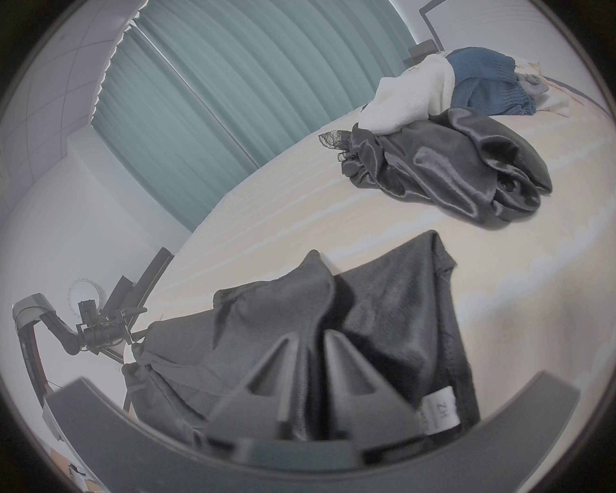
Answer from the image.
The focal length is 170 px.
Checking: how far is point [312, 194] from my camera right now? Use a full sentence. Point [312, 194] sits 0.277 meters from the camera.
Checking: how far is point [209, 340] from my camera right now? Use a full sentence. Point [209, 340] sits 0.153 meters from the camera.
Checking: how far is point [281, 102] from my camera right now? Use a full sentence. Point [281, 102] sits 1.080 meters from the camera.
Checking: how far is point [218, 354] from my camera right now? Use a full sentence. Point [218, 354] sits 0.129 meters from the camera.
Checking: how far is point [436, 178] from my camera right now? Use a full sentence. Point [436, 178] sits 0.107 meters from the camera.
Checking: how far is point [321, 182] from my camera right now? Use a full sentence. Point [321, 182] sits 0.289 meters from the camera.
